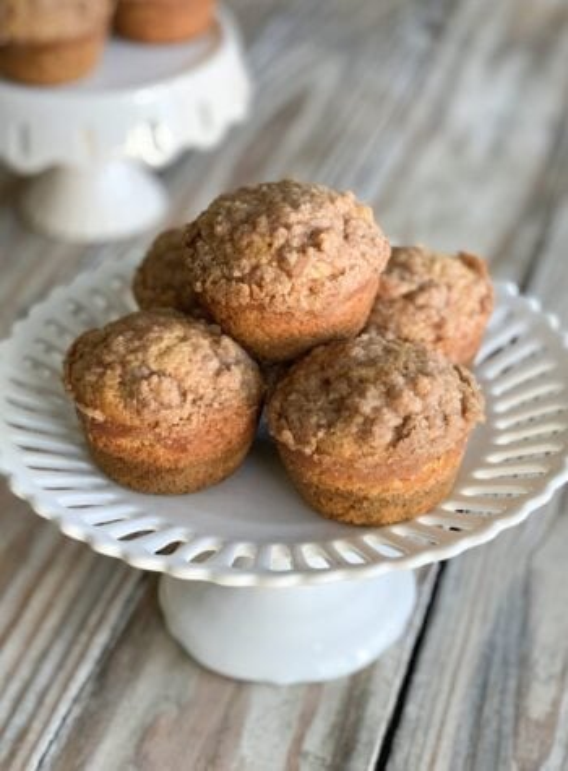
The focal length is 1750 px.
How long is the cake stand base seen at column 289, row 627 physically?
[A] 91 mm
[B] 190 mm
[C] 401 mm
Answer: A
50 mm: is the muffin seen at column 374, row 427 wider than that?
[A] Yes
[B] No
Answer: A
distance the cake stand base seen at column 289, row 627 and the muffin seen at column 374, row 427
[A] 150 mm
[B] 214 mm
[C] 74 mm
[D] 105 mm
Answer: D
